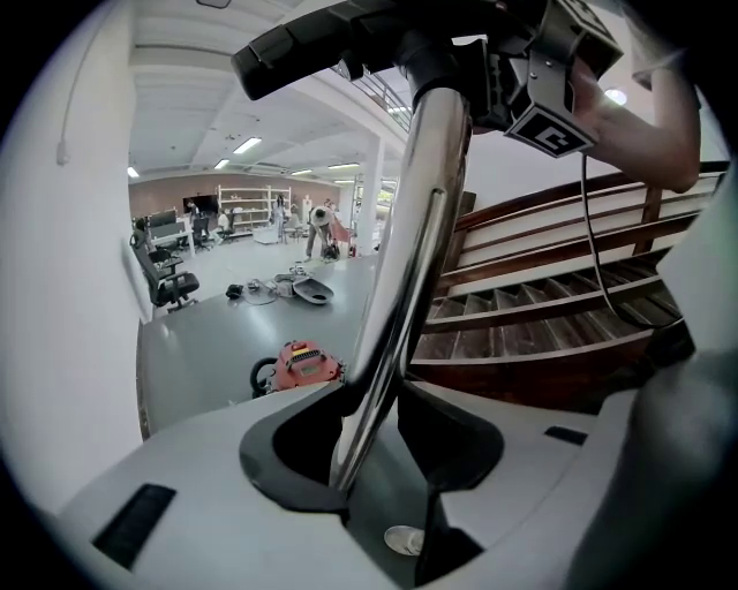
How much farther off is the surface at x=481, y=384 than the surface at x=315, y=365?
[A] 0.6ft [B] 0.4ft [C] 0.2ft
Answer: [A]
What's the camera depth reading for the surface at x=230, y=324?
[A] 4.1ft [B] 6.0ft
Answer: [A]
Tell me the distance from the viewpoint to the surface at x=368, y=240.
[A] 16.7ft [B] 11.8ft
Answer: [B]
